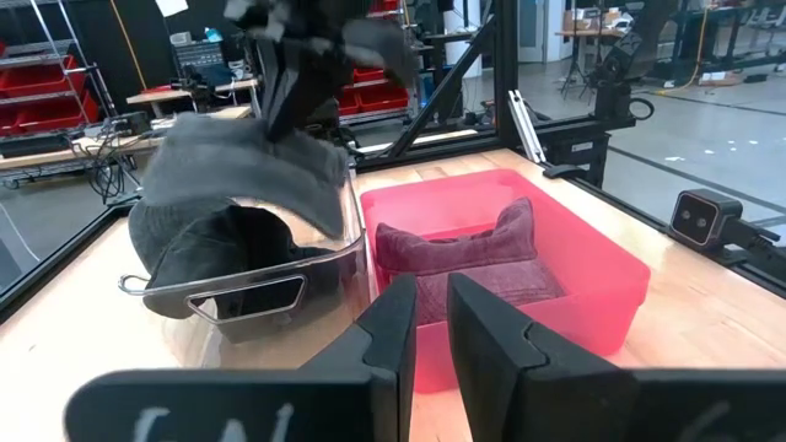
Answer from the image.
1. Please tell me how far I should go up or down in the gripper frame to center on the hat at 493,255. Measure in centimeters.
down by 10.8
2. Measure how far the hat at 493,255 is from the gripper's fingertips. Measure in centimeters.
29.5
